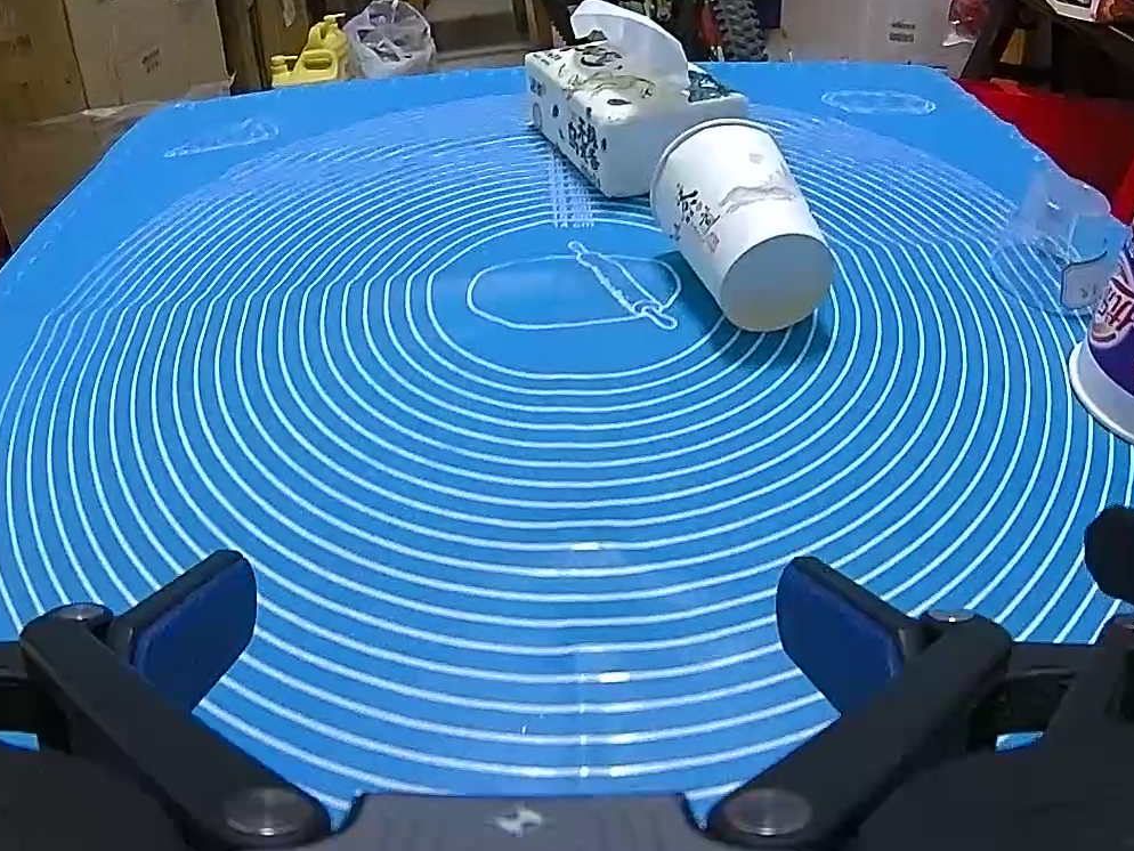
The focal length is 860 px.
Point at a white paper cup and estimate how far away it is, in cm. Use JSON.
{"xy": [732, 209], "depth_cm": 33.3}
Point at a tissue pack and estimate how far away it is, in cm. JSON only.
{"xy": [612, 121], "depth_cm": 43.0}
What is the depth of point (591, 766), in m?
0.202
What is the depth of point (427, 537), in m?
0.271
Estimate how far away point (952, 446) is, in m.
0.285
